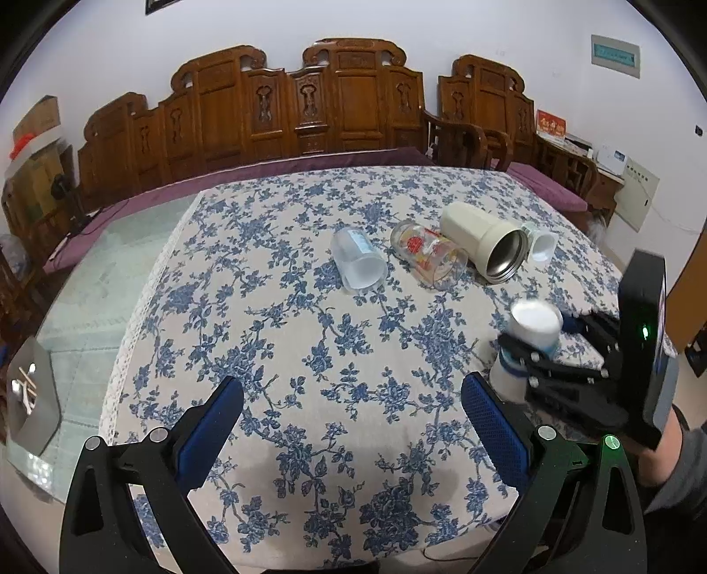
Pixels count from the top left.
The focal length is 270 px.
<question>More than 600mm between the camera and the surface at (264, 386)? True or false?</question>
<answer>False.</answer>
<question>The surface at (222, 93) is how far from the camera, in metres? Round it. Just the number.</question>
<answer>0.95</answer>
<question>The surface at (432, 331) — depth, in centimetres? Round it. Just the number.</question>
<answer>31</answer>
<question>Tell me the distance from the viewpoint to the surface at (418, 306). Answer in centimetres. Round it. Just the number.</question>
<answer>34</answer>
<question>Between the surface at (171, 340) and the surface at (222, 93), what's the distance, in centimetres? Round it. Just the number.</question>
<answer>134</answer>
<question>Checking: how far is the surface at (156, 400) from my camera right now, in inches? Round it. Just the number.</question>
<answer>9</answer>
